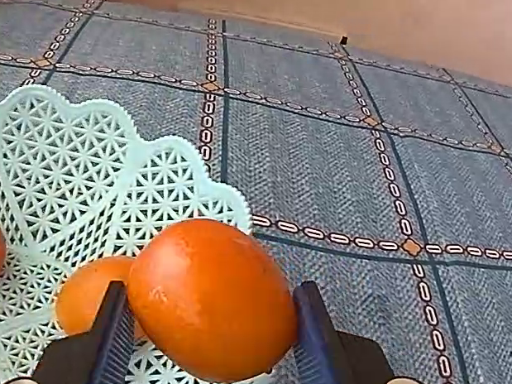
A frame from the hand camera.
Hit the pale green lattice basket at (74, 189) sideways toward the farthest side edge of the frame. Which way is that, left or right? Right
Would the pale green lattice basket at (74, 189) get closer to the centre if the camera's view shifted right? No
